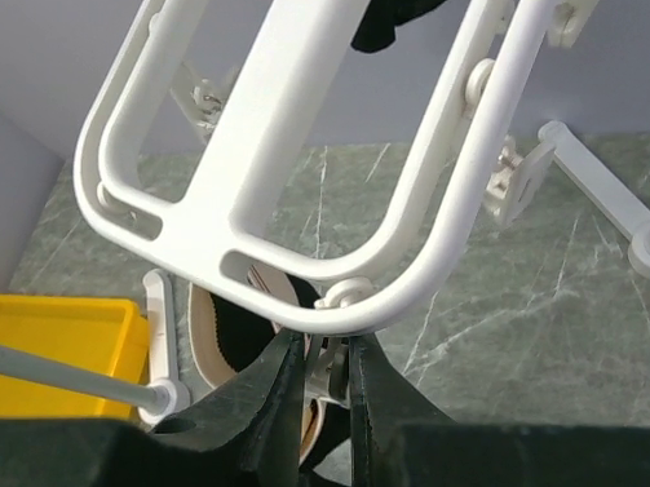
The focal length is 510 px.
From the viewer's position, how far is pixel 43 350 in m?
0.764

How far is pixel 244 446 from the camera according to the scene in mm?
64

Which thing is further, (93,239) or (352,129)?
(93,239)

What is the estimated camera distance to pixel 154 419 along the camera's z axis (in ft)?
1.979

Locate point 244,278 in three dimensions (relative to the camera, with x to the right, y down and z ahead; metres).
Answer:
(-0.021, 0.009, 0.136)

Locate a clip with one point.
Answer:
(328, 345)

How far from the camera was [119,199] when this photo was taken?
0.526ft

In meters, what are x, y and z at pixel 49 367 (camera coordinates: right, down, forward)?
(-0.253, 0.114, 0.468)

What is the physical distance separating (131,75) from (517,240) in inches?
18.66

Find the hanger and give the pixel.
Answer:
(281, 115)

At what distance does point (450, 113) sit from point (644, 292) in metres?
0.467

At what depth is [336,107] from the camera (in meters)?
0.657

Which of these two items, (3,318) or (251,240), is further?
(3,318)

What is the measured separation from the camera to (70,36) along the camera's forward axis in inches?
26.37

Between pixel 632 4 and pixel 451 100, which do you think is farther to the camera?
pixel 632 4

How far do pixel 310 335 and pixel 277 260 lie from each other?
24 mm

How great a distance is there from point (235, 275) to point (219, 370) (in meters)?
0.104

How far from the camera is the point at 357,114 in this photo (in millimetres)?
657

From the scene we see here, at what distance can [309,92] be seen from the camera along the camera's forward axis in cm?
14.6
